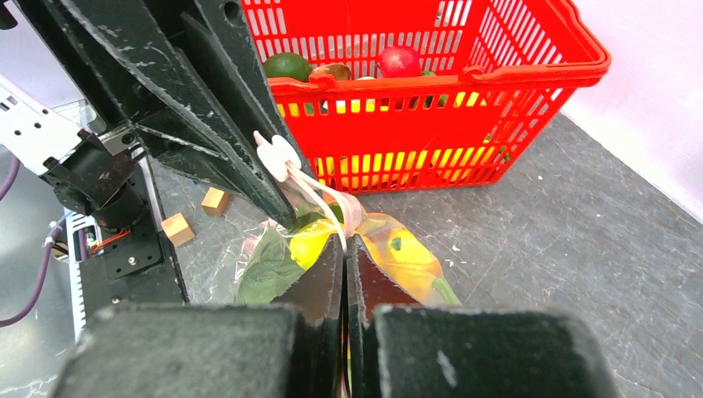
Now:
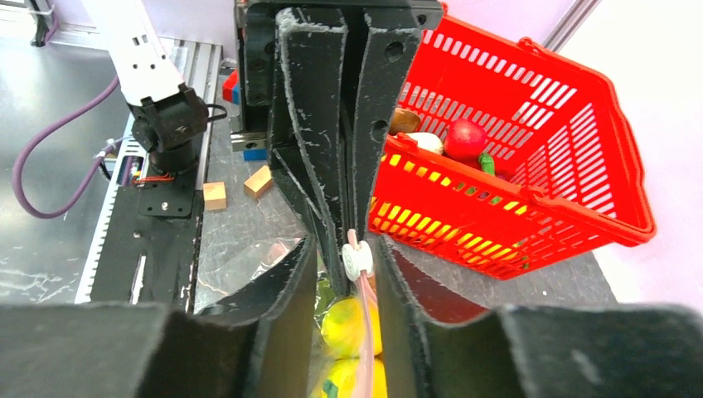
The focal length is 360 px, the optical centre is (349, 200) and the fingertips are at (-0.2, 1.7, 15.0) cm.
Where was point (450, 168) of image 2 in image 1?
[379, 88]
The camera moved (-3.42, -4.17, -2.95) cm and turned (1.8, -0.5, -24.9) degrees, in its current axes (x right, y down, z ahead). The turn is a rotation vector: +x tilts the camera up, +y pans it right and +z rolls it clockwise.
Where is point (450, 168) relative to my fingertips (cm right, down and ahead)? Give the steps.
Same point in image 1: (379, 88)
Lens distortion: small
Corrected for the turn = (379, 88) rotated by (-1.8, 0.5, 24.9) degrees = (423, 123)
Parallax in y = 123 - 168 = -45 px
Pixels from centre = 123 - 200 = -77 px
Depth = (focal length × move down - pixels from centre × move ahead) / parallax = (360 × (-4.17) - (-77) × (-2.95)) / (-45) = (-1501.2 - 227.15) / (-45) = -1728.35 / (-45) = 38.4 cm
Right of the camera = (x - centre x) × depth / focal length = (450 - 349) × 38.4 / 360 = 10.8 cm
Down from the camera = (y - centre y) × depth / focal length = (168 - 200) × 38.4 / 360 = -3.4 cm
Offset = (right, down, depth) - fingertips = (10.8, -3.4, 38.4) - (-0.2, 1.7, 15.0) = (11.0, -5.1, 23.4) cm
Between the fingers? no
